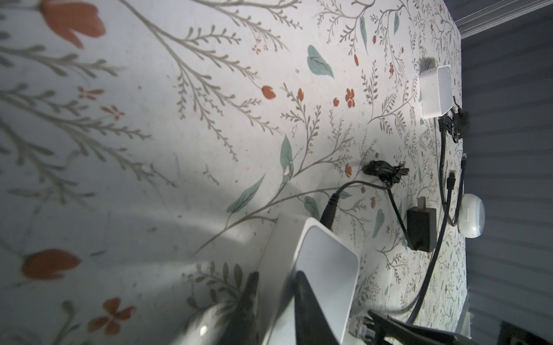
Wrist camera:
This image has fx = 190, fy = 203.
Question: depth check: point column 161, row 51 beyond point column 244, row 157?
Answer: No

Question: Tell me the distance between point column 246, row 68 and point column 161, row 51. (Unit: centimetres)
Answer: 4.1 cm or so.

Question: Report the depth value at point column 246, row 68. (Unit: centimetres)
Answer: About 10.5 cm.

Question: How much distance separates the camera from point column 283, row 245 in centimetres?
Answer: Around 10.4 cm.

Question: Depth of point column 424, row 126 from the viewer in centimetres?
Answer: 31.6 cm or so.

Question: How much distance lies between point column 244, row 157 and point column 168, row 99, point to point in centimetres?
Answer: ~4.2 cm

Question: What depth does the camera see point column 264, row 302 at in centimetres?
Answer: I'd say 9.4 cm.

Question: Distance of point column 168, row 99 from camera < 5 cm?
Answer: No

